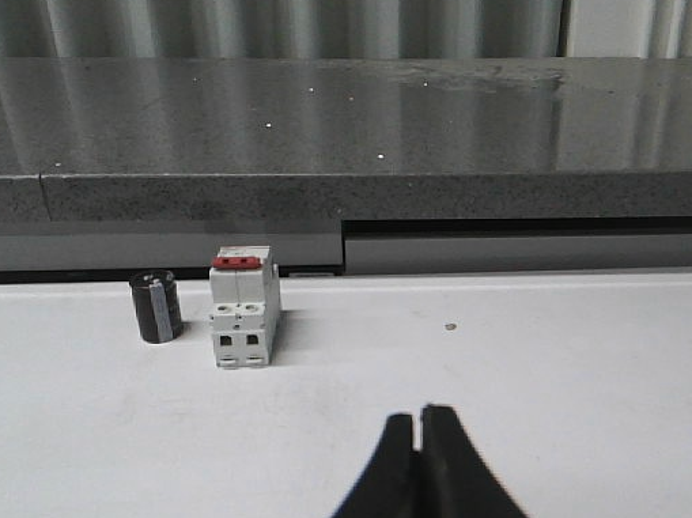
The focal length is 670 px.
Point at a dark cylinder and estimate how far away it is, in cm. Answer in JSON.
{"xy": [155, 294], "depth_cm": 47.4}
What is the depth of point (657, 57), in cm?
111.4
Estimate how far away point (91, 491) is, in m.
0.36
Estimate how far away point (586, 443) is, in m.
0.39
